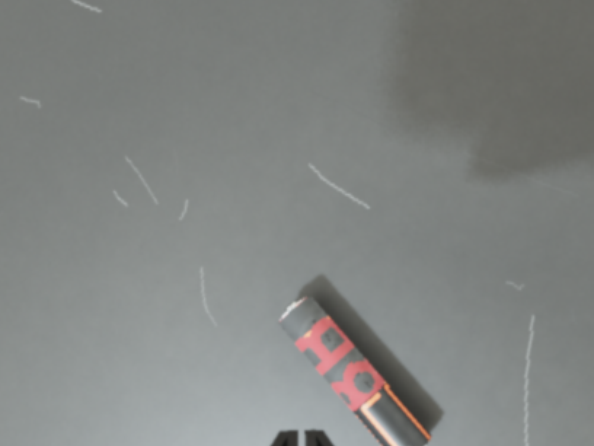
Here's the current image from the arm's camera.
The depth of point 131,0 exceeds that of the battery at 354,381 by 28 millimeters.
The distance between the camera and point 156,19 comes out to 192 millimeters.
In this image, the depth of point 331,96 is roughly 179 millimeters.
The estimated depth of point 278,184 from the camera is 182 millimeters.
The camera is separated from point 488,222 by 168 millimeters.
